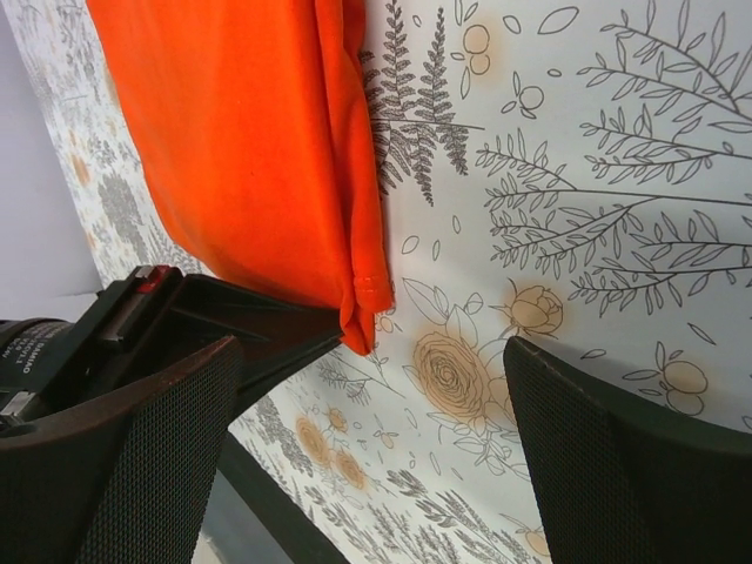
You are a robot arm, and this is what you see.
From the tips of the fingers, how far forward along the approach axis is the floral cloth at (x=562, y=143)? 0.028 m
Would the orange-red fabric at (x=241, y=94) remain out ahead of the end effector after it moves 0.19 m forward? nope
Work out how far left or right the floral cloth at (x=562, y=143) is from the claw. right: 0.051 m
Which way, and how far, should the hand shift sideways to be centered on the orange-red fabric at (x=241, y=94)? left: 0.054 m
